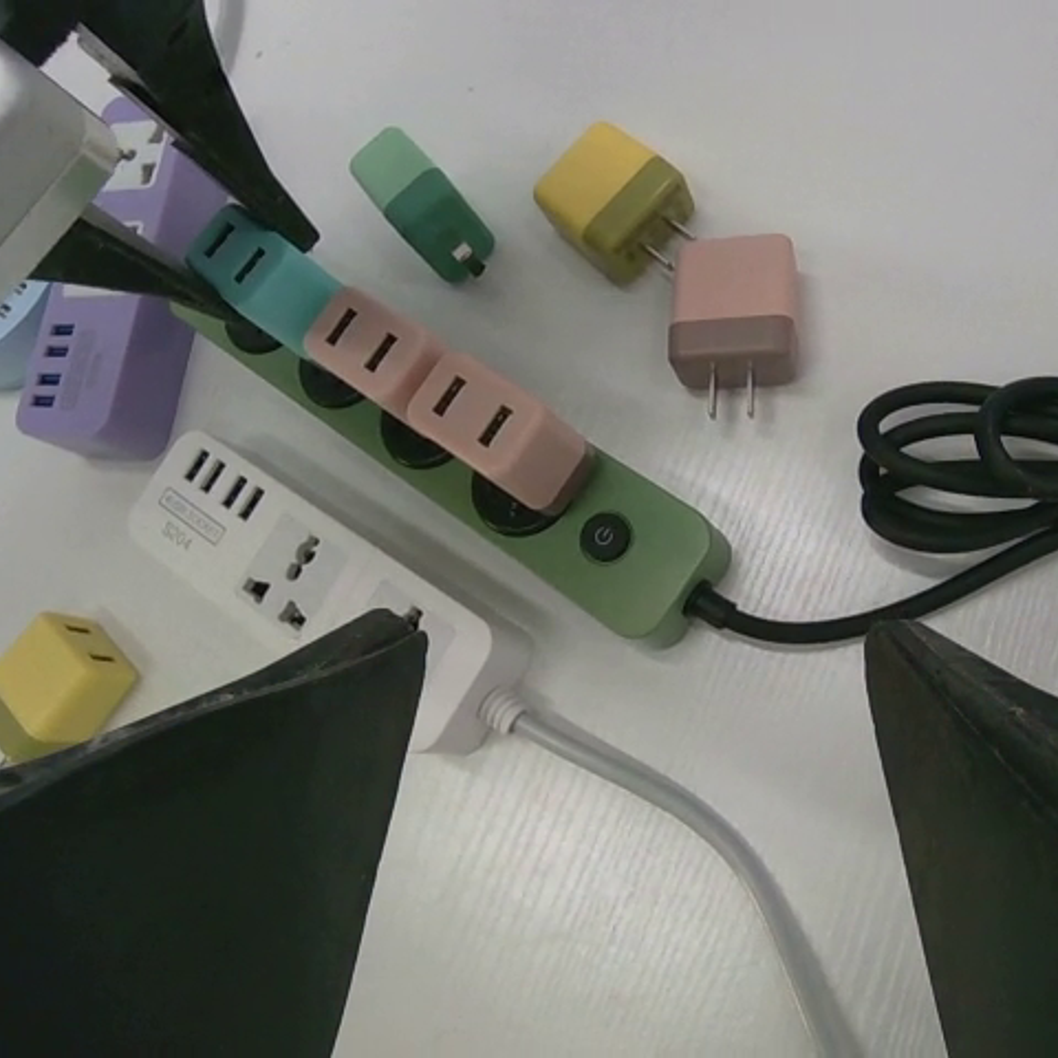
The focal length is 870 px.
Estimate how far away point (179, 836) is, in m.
0.076
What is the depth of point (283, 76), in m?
0.397
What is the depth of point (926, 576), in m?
0.271
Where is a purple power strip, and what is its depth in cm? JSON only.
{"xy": [104, 375], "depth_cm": 34.1}
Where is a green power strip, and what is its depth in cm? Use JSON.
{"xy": [629, 552], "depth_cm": 26.8}
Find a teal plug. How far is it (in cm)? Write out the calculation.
Position in the image: (419, 199)
Endpoints: (371, 143), (480, 273)
Span in the image = √((480 - 371)² + (273 - 143)²) = 170 px
Physical span ≈ 6.0 cm
Distance = focal length × physical span / span in the image = 870 × 6.0 / 170 = 30.7 cm
